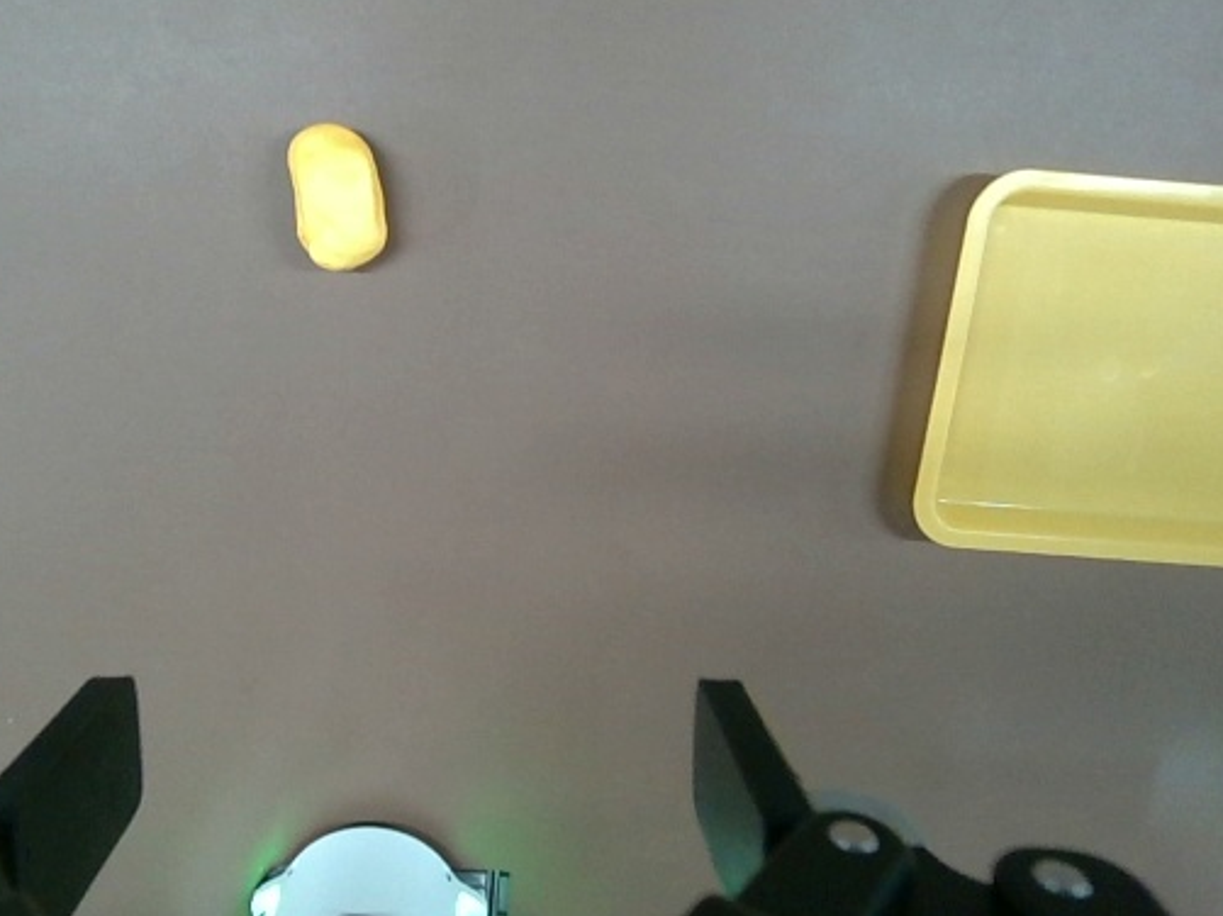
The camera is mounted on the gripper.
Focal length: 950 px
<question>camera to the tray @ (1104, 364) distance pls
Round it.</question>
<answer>About 66 cm.</answer>
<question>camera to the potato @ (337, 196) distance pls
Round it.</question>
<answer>About 59 cm.</answer>
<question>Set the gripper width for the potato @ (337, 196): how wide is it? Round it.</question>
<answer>Close to 6 cm.</answer>
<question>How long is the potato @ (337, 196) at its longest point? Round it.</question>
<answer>Maybe 10 cm.</answer>
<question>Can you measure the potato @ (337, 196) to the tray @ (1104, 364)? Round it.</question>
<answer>I'd say 55 cm.</answer>
